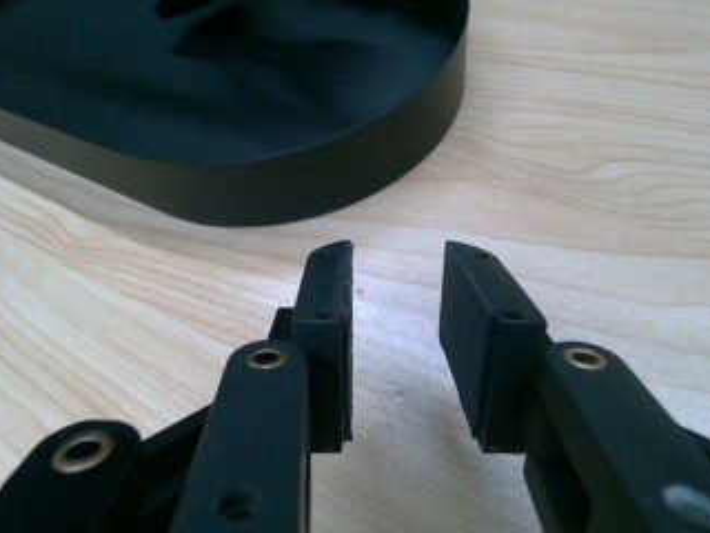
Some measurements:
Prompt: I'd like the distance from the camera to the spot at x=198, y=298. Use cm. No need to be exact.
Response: It's about 15 centimeters away.

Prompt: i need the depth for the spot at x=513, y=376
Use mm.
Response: Roughly 75 millimeters.

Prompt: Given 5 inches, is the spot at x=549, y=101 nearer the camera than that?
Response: No.

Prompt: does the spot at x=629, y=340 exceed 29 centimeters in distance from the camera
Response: No.

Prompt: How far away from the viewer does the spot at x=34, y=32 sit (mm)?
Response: Roughly 267 millimeters.

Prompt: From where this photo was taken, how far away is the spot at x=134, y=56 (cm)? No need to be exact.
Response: It's 24 centimeters away.

